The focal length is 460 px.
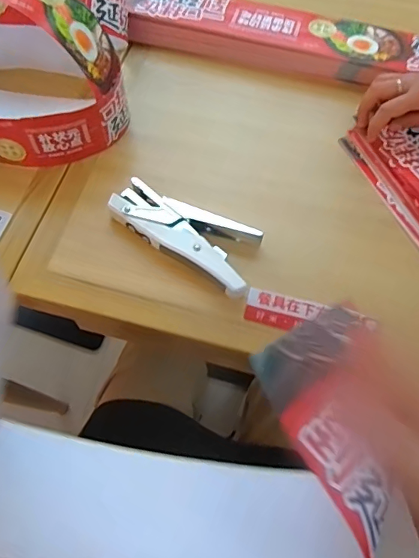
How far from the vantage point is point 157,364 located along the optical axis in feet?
2.256

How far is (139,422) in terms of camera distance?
0.685 meters

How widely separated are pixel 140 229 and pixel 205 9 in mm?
345

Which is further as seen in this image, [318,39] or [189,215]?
[318,39]

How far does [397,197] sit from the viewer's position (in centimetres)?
51.6

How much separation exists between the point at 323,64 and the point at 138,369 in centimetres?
48.7

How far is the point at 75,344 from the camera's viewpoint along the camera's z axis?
1164mm

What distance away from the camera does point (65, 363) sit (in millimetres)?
1161

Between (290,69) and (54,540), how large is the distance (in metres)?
0.545

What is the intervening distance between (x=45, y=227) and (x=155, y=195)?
0.409 ft

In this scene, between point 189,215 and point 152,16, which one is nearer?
point 189,215

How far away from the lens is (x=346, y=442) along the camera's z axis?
30.1 cm

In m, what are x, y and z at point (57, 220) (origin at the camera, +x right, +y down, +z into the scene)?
(-0.167, -0.066, 0.497)

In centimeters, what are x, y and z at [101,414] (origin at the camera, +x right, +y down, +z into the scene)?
(-15.0, 18.0, 66.8)

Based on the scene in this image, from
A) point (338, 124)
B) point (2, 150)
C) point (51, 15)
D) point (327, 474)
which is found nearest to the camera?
point (327, 474)

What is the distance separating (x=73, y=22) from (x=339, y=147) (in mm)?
333

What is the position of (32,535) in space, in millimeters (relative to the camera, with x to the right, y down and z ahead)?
(-114, 160, 320)

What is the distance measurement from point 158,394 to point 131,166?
333 millimetres

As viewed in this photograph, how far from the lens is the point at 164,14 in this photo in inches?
23.08

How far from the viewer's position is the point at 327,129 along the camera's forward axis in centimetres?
55.4

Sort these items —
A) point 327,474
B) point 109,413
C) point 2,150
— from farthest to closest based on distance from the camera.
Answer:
point 109,413, point 2,150, point 327,474

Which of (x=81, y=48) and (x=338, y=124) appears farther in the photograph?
(x=338, y=124)

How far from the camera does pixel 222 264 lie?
0.458m
